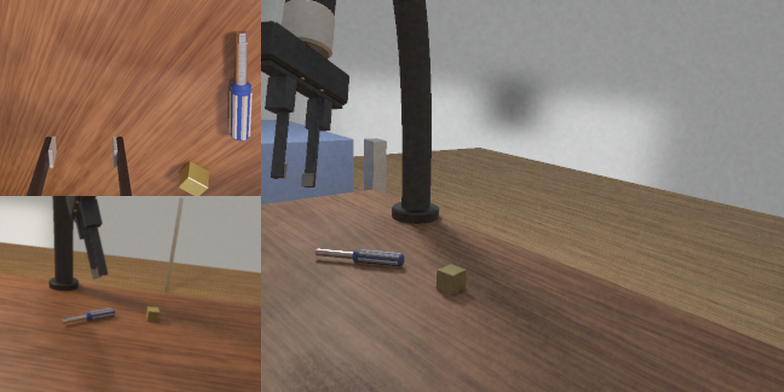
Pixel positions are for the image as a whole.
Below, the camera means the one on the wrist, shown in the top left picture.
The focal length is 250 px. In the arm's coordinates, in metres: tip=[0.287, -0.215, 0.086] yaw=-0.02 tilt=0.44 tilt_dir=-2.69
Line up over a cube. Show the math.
Cube: pixel (194, 179)
Spot straight below the gripper: (135, 58)
Error right in the picture: about 0.098 m
Error up in the picture: about -0.142 m
Picture right, in the arm's axes = (cos(yaw), sin(yaw)) = (cos(-0.02), sin(-0.02)) = (1.000, -0.020)
Picture up, in the arm's axes = (-sin(yaw), cos(yaw)) = (0.020, 1.000)
Move = error right * picture right + error up * picture up = 0.098 * (1.000, -0.020) + (-0.142) * (0.020, 1.000) = (0.095, -0.144) m
New position = tip + move = (0.287, -0.215) + (0.095, -0.144) = (0.382, -0.359) m
Length of the move = sqrt(0.095^2 + (-0.144)^2) = 0.173 m
Lined up before the move (within 0.02 m)? 0.173 >= 0.02, so no
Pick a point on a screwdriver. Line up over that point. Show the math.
Screwdriver: pixel (241, 92)
Spot straight below the gripper: (135, 58)
Error right in the picture: about 0.113 m
Error up in the picture: about -0.003 m
Picture right, in the arm's axes = (cos(yaw), sin(yaw)) = (cos(-0.02), sin(-0.02)) = (1.000, -0.020)
Picture up, in the arm's axes = (-sin(yaw), cos(yaw)) = (0.020, 1.000)
Move = error right * picture right + error up * picture up = 0.113 * (1.000, -0.020) + (-0.003) * (0.020, 1.000) = (0.113, -0.005) m
New position = tip + move = (0.287, -0.215) + (0.113, -0.005) = (0.400, -0.220) m
Length of the move = sqrt(0.113^2 + (-0.005)^2) = 0.113 m
Lined up before the move (within 0.02 m)? 0.113 >= 0.02, so no
